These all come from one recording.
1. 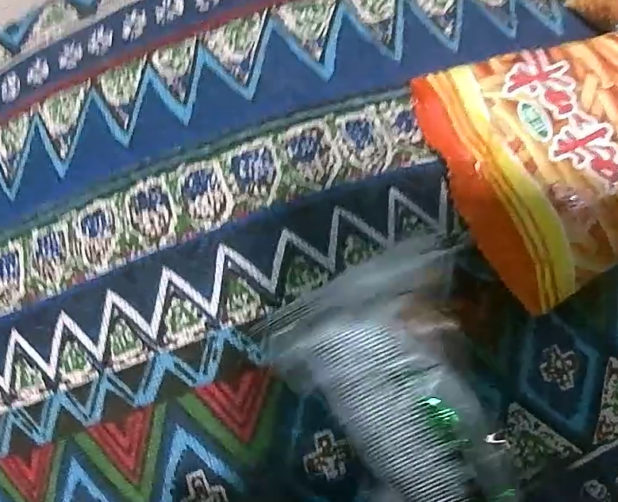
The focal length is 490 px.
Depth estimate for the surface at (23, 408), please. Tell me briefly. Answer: Looks like 5.0 inches.
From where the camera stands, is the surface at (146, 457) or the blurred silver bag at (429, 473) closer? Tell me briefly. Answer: Looks like the blurred silver bag at (429, 473).
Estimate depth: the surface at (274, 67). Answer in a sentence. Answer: I'd say 6.4 inches.
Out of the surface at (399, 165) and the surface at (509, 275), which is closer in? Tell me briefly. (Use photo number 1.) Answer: the surface at (509, 275)
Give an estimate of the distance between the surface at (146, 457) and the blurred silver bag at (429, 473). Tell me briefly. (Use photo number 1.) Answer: Looks like 3.0 inches.
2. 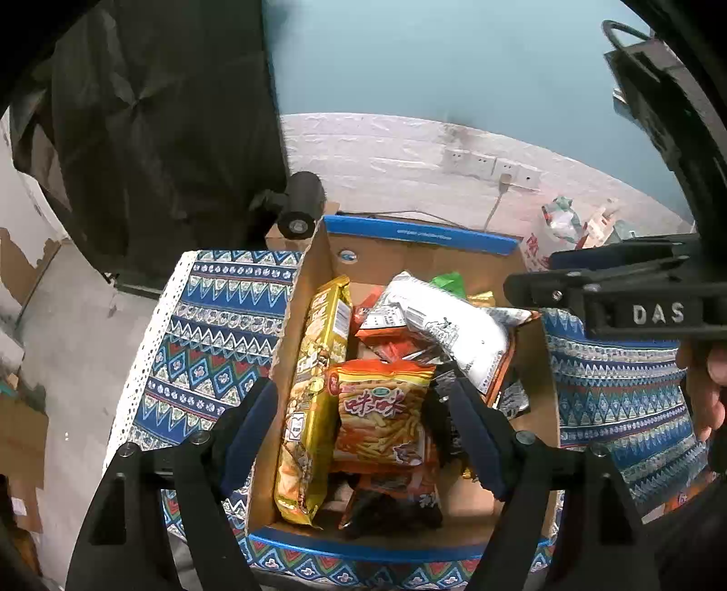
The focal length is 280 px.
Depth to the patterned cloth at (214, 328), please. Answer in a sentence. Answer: I'd estimate 13.5 inches.
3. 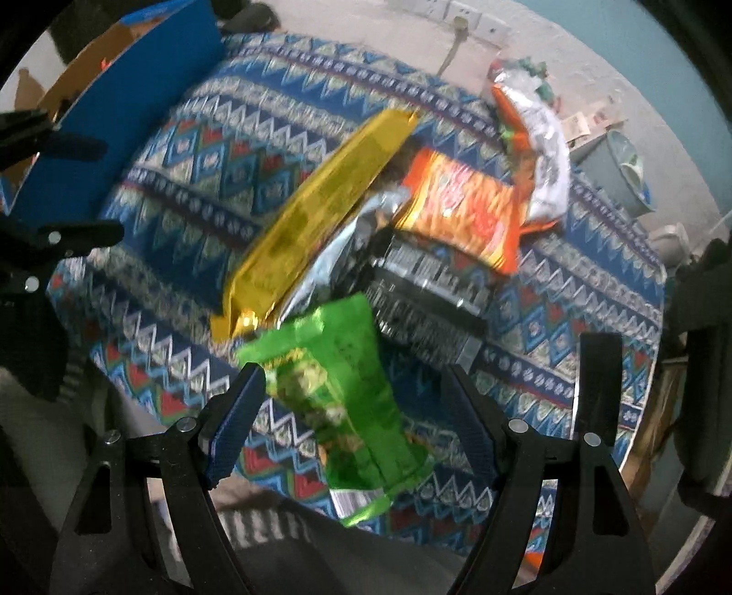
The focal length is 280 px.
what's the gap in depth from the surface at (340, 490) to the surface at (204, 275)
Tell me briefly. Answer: Around 2.3 inches deeper.
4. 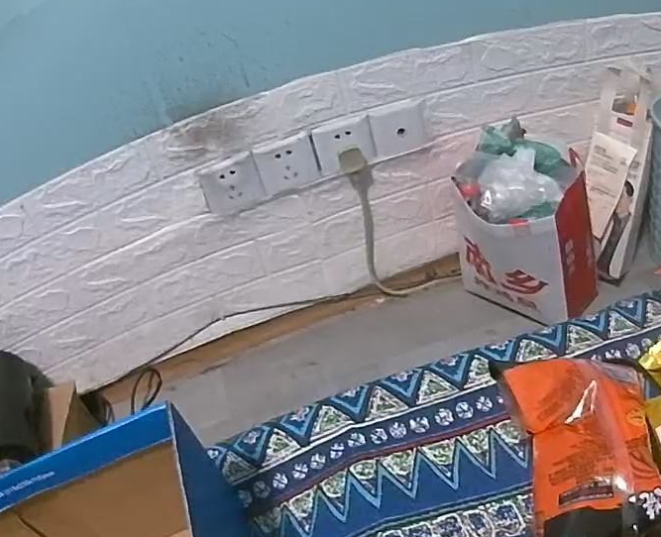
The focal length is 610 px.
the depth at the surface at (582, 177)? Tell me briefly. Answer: Approximately 31.0 inches.
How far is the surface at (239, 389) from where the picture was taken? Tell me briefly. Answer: Roughly 38.6 inches from the viewpoint.
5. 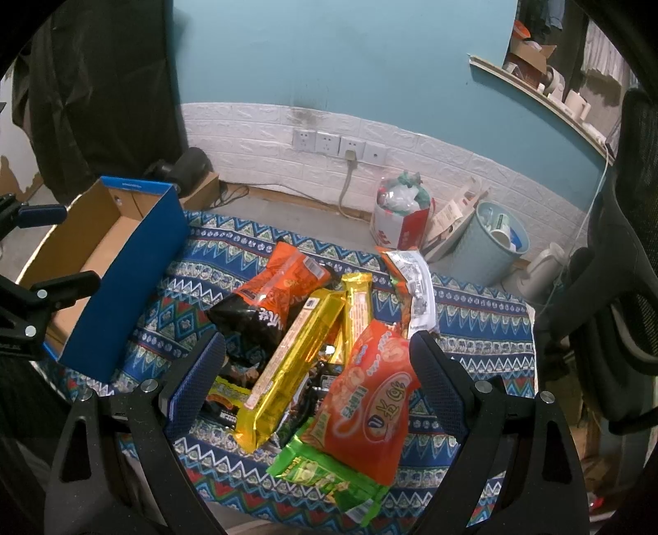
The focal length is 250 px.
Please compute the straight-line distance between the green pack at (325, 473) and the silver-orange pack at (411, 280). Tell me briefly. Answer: Around 10.3 inches, point to point.
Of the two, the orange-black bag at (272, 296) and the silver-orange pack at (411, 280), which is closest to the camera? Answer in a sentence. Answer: That's the orange-black bag.
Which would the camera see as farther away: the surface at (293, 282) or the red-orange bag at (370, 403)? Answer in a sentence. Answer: The surface at (293, 282), it's more distant.
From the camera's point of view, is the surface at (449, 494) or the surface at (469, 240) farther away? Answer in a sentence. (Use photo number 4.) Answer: The surface at (469, 240), it's more distant.
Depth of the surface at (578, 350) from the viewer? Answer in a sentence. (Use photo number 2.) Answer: I'd say 12.5 inches.
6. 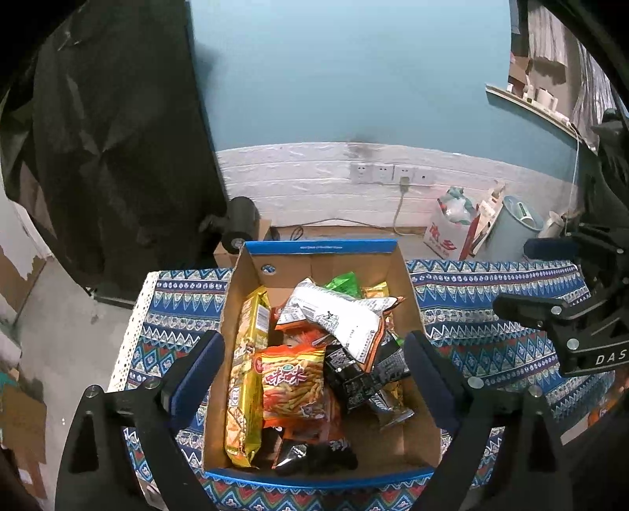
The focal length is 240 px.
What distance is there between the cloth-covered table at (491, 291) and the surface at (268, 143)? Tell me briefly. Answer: Close to 32.4 inches.
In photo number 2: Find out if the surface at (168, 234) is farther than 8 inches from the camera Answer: Yes.
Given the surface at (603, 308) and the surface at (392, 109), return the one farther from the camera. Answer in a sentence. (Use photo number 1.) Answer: The surface at (392, 109) is the farther one.
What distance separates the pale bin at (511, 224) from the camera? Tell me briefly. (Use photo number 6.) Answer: Roughly 29.4 inches.
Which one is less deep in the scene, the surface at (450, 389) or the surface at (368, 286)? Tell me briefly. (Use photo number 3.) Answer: Closer: the surface at (450, 389)
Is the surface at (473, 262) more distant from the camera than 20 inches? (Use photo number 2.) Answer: No.
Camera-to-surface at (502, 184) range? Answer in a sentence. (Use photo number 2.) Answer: It's about 30.9 inches away.
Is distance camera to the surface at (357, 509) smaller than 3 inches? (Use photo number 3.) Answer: No.
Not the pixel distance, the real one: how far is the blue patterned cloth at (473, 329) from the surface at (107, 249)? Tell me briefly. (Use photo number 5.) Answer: Best guess: 27.6 inches.
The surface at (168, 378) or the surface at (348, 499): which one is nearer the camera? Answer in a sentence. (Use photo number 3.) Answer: The closer one is the surface at (348, 499).
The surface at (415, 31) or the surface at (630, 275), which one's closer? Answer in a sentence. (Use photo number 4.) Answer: The surface at (415, 31) is nearer.
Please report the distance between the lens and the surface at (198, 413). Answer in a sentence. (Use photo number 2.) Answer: It's roughly 11.0 inches from the lens.
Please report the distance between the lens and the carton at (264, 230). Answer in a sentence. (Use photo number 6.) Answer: The depth is 37.7 inches.
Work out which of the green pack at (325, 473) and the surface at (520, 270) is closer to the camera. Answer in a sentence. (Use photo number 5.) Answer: That would be the green pack at (325, 473).
